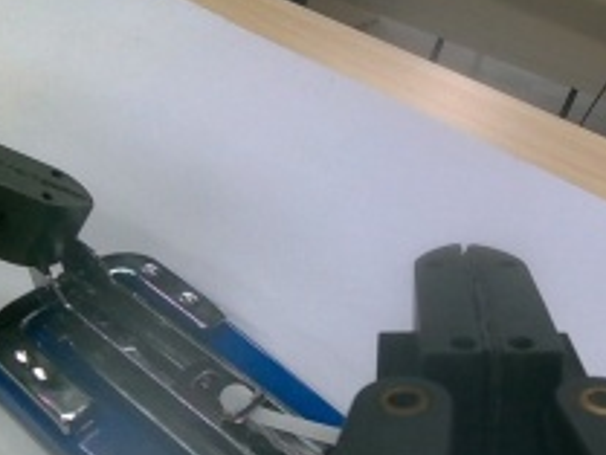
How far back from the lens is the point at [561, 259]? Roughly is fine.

241 mm

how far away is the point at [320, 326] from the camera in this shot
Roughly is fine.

211 mm

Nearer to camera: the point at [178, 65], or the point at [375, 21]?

The point at [178, 65]

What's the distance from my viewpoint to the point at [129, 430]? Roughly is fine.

166 mm

